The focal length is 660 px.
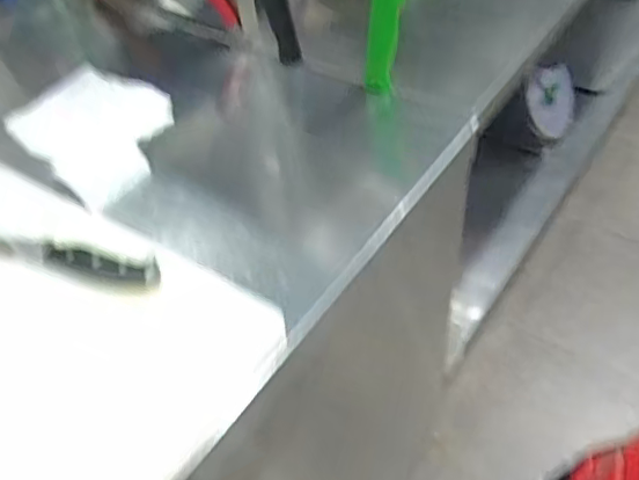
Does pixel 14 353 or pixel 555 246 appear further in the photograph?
pixel 555 246

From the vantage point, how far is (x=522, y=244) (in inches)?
66.63

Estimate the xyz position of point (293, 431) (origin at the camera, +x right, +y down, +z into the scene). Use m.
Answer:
(-0.053, 0.393, 1.340)

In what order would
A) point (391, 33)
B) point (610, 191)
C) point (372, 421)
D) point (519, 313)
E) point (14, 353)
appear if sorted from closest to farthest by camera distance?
1. point (14, 353)
2. point (391, 33)
3. point (372, 421)
4. point (519, 313)
5. point (610, 191)

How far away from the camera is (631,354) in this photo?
59.25 inches

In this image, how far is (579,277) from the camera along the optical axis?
1.656 meters

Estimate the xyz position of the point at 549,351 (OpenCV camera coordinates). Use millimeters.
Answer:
(539, 262, 1537)

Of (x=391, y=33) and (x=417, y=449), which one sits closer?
(x=391, y=33)

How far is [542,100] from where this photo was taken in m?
1.665

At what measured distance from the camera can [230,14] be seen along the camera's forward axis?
85.3 cm

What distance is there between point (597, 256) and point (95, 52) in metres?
1.275

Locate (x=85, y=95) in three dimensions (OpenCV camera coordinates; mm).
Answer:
(-287, -176, 811)

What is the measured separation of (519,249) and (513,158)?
232 mm

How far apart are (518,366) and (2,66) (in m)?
1.990

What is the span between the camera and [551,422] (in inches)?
54.73

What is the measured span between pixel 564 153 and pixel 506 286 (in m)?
0.394

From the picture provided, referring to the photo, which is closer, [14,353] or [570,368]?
[14,353]

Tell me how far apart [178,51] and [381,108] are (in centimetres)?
37.3

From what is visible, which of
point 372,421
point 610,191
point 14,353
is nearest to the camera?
point 14,353

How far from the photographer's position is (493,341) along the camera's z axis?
5.093 feet

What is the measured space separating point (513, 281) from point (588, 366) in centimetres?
28.3

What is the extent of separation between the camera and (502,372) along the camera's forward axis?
149.0 centimetres

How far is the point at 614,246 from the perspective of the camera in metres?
1.683
